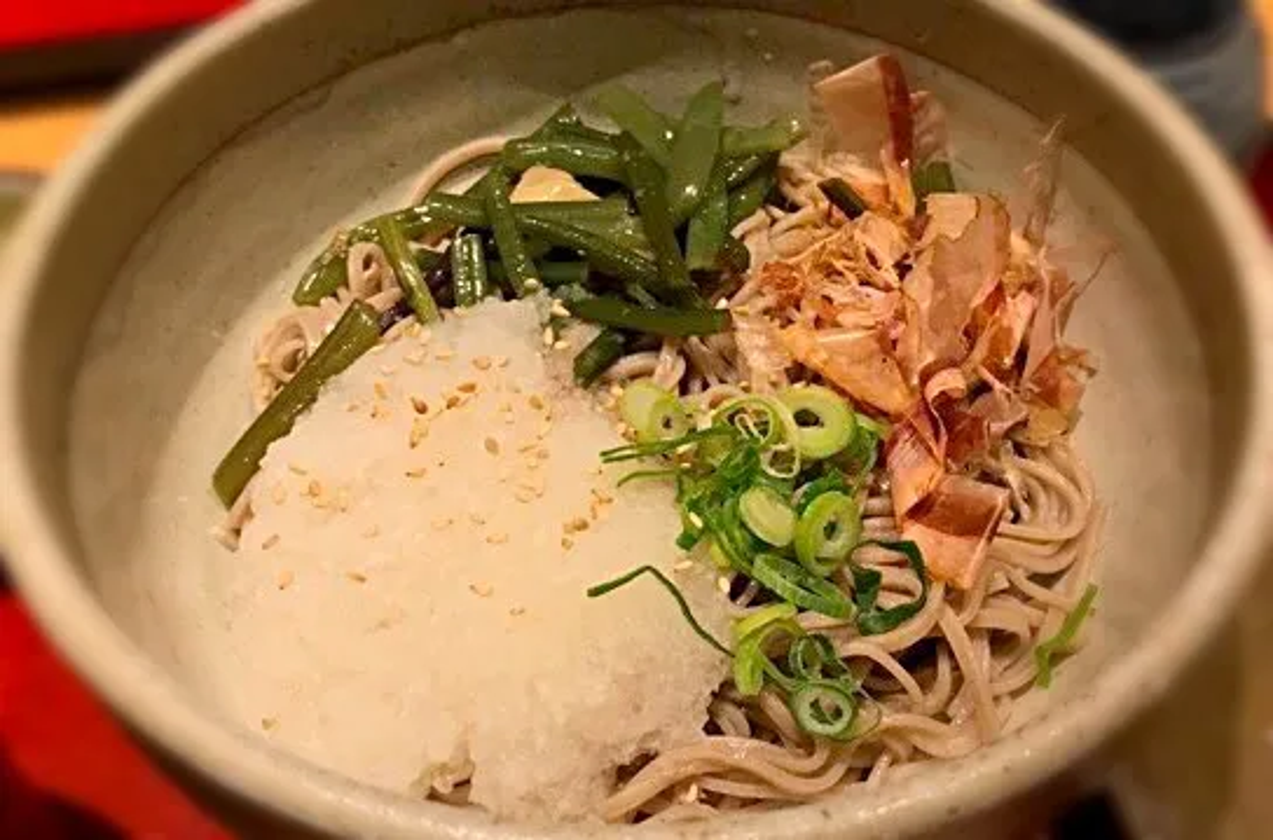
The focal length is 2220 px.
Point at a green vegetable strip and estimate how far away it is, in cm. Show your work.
Pixel: (296, 398)
Opposite edges: (218, 497), (373, 310)
Apparent size = √((373 - 218)² + (497 - 310)²) = 243 px
True size ≈ 3.6 cm
Distance = focal length × true size / apparent size = 2220 × 3.6 / 243 = 32.9 cm
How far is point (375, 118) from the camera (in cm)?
35.1
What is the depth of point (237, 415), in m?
0.341
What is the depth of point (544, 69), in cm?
35.6
